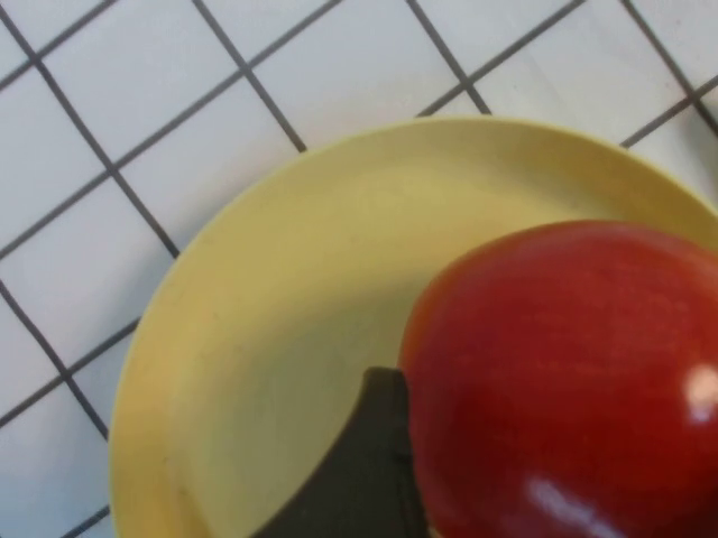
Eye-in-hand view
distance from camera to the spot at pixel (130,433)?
19.2 cm
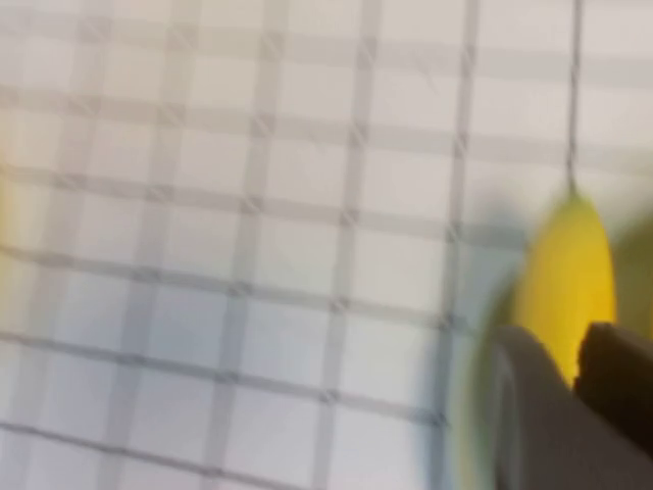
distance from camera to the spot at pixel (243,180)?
30.1 cm
